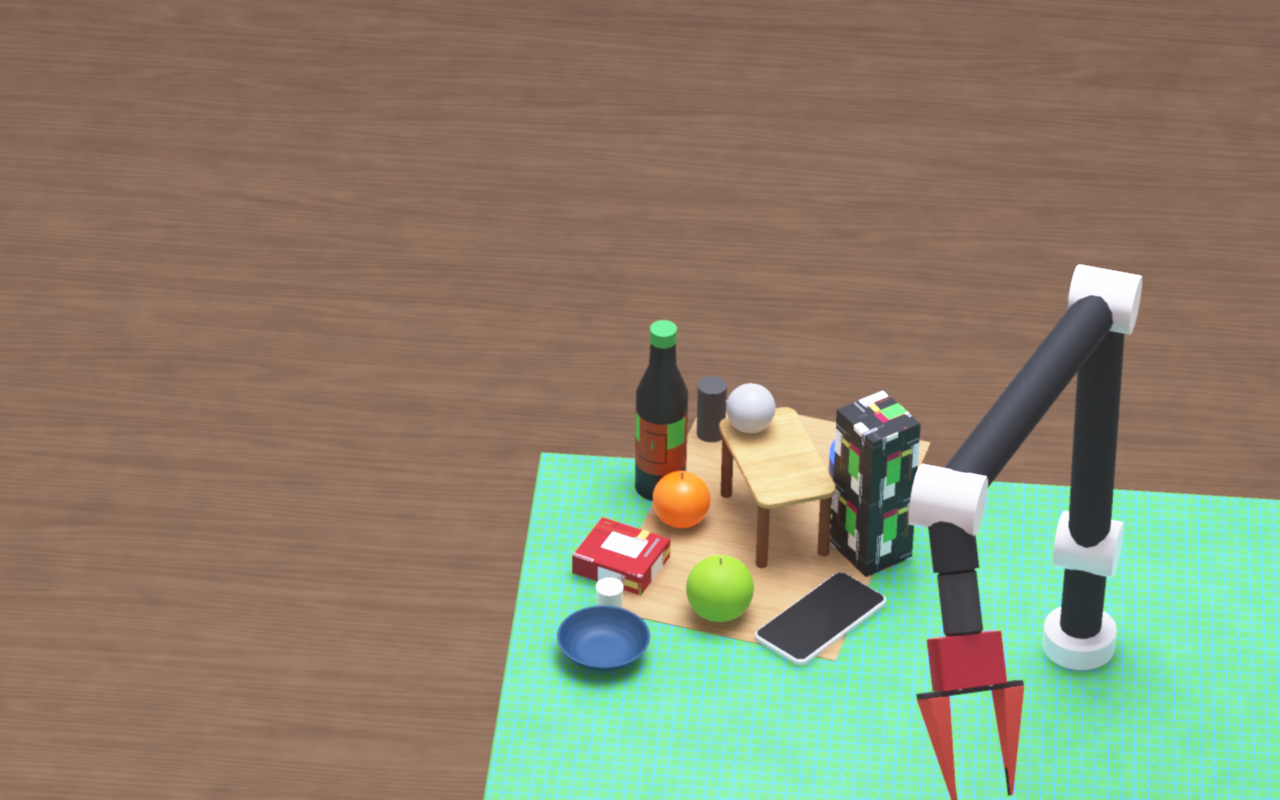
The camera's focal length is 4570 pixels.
I'd like the distance from the camera to the bowl @ column 603, row 637. Use centimeters. Roughly is fine.
511 centimetres
Work out how far the cylinder @ column 609, row 592 is from the box @ column 621, row 555. Use centimeters. Roughly is fine.
7 centimetres
Is the distance from the camera to point column 49, row 85 smaller than the distance from the camera to the cylinder @ column 609, row 592? Return a boolean.
false
